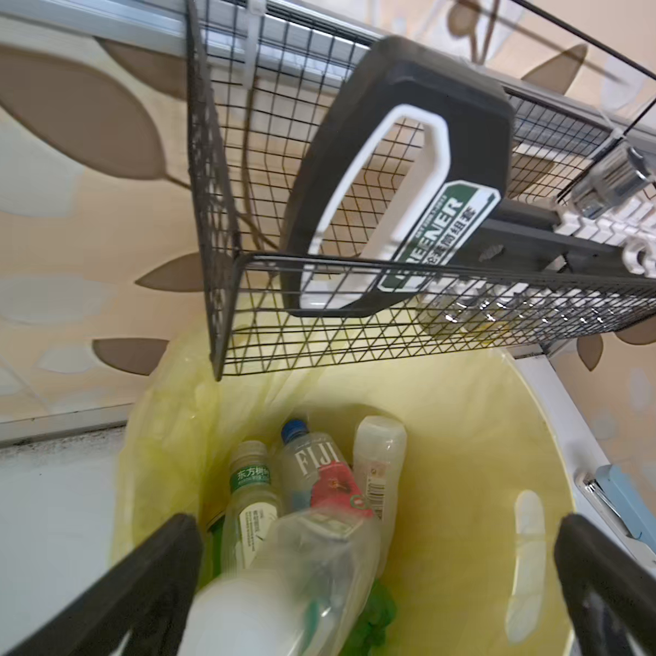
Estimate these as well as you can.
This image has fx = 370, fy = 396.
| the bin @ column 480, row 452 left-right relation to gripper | right |
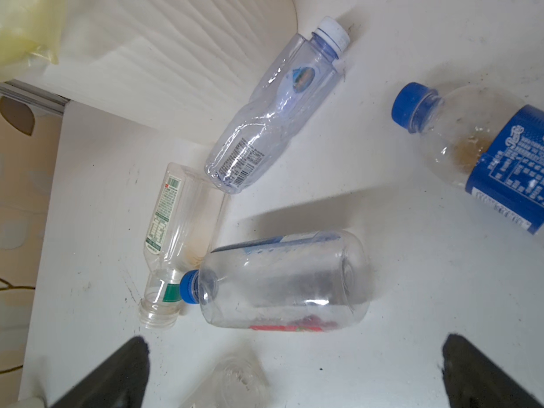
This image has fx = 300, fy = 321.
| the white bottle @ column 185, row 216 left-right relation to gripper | left |
